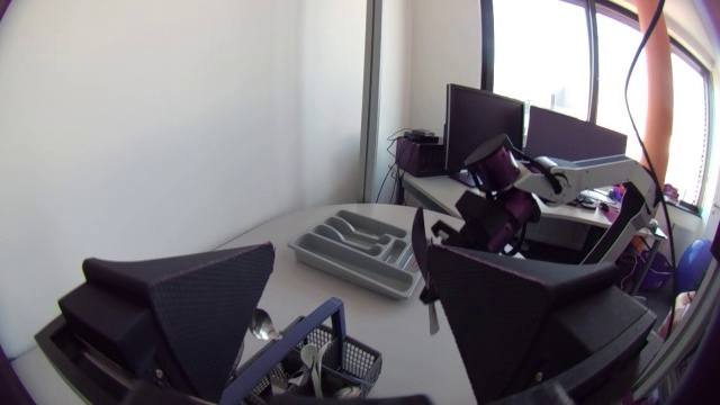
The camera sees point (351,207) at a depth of 41.5 inches.
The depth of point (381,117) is 66.0 inches.
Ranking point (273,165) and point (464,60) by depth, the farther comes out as point (464,60).
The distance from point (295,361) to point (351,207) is 30.5 inches.
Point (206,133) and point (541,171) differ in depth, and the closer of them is point (541,171).
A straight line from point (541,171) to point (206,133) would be 30.5 inches long.
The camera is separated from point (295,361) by 11.9 inches.
